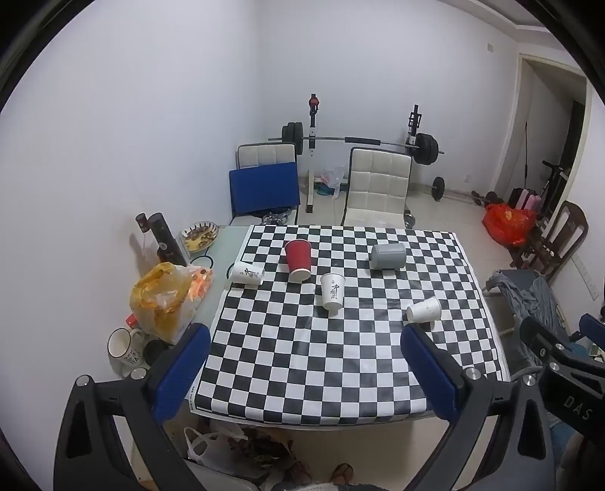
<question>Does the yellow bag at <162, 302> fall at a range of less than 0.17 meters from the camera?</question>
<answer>nope</answer>
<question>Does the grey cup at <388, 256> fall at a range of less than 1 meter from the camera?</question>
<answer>yep</answer>
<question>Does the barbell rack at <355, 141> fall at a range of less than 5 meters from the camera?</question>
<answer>yep</answer>
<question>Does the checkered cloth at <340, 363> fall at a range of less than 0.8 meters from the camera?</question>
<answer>yep</answer>
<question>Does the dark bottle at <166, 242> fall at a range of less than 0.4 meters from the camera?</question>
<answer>nope</answer>
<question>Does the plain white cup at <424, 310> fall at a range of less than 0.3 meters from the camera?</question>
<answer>nope</answer>
